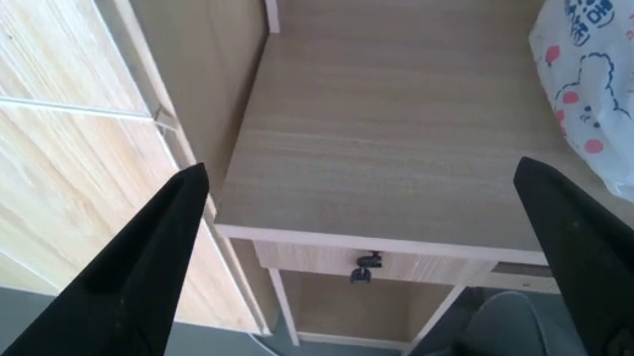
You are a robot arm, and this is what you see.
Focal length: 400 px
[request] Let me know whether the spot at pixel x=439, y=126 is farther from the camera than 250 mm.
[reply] yes
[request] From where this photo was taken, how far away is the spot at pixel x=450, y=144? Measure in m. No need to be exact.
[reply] 0.48 m
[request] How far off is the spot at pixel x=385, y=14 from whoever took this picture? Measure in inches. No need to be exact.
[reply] 25 in
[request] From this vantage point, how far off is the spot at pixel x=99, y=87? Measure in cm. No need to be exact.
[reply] 33 cm
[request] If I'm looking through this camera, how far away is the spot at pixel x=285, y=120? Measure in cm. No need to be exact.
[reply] 50 cm
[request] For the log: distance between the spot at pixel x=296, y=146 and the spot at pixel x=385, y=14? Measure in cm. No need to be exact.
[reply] 30 cm
